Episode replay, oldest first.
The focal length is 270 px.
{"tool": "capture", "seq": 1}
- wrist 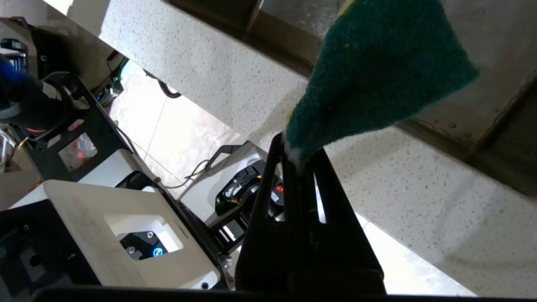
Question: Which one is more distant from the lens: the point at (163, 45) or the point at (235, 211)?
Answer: The point at (235, 211).

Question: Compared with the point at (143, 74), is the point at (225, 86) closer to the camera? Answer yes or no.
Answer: Yes.

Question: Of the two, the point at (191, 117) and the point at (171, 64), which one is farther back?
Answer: The point at (191, 117).

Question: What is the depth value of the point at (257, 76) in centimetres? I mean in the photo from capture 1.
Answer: 32.8 cm.

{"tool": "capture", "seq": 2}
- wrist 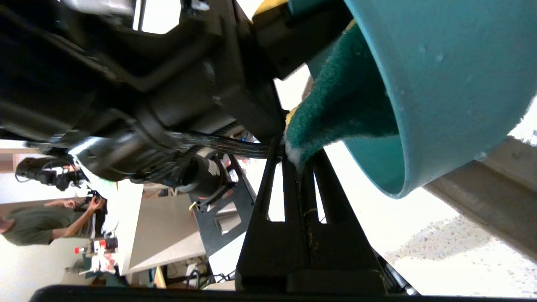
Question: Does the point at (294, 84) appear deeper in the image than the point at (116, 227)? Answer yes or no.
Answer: No.

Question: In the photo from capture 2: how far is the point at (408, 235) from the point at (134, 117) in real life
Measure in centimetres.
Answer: 29.2 cm.

